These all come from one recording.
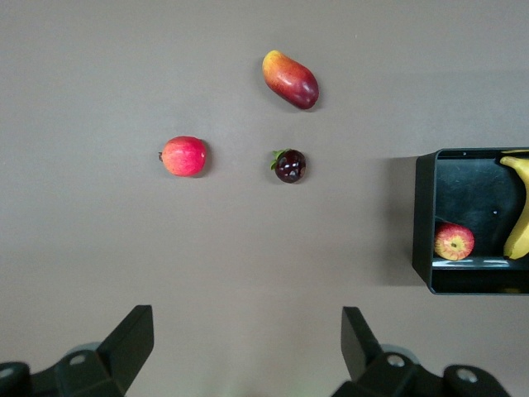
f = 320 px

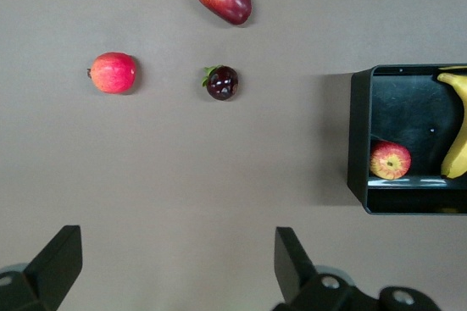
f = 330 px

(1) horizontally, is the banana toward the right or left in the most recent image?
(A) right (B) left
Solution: (A) right
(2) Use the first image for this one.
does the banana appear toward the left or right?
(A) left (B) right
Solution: (B) right
